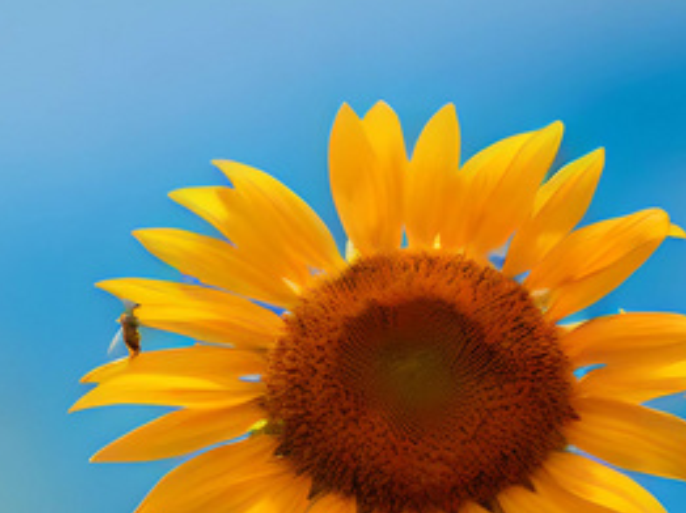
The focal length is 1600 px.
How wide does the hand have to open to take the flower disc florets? Approximately 3.1 in.
